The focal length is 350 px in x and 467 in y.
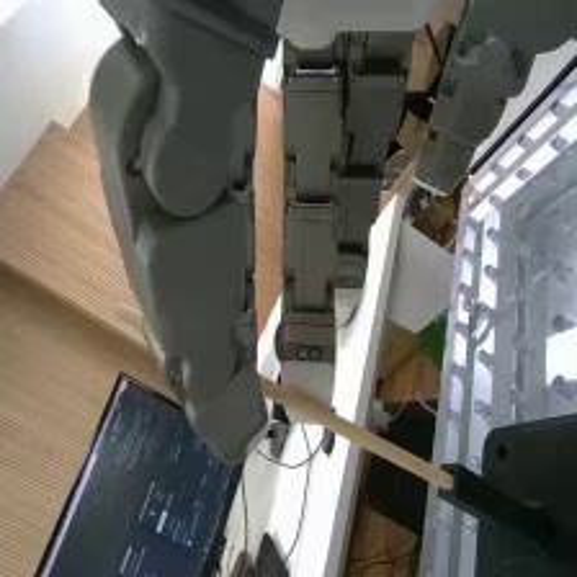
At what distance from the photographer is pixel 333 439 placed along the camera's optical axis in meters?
0.566

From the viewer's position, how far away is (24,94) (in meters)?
2.119

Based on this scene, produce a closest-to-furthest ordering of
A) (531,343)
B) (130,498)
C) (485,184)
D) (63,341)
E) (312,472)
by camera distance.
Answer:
1. (531,343)
2. (485,184)
3. (312,472)
4. (130,498)
5. (63,341)

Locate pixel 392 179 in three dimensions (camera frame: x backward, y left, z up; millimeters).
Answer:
(-2571, -734, 594)

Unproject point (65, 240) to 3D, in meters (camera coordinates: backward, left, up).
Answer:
(-2.292, 1.482, 0.228)

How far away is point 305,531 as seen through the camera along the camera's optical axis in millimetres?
552

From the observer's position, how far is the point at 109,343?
8.001 ft

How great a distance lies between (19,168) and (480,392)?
2927 millimetres

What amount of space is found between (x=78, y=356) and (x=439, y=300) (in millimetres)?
2419

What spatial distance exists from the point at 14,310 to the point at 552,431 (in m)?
2.871

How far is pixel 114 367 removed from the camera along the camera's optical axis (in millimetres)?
2415

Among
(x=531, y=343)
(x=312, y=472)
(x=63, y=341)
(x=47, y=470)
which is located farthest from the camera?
(x=63, y=341)

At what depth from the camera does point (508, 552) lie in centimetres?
15.1

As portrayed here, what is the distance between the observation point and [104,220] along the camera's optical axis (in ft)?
7.805

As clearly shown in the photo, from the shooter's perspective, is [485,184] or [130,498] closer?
[485,184]

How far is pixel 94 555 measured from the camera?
2.344 feet

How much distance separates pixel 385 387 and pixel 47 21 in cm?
254.8

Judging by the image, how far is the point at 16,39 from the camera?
194.6cm

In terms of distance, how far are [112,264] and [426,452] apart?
2194mm

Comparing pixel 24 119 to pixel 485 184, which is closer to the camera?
pixel 485 184

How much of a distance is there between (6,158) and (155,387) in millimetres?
1446

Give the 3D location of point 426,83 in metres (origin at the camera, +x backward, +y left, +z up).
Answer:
(-2.397, -0.916, 1.048)

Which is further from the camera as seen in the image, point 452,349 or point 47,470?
point 47,470
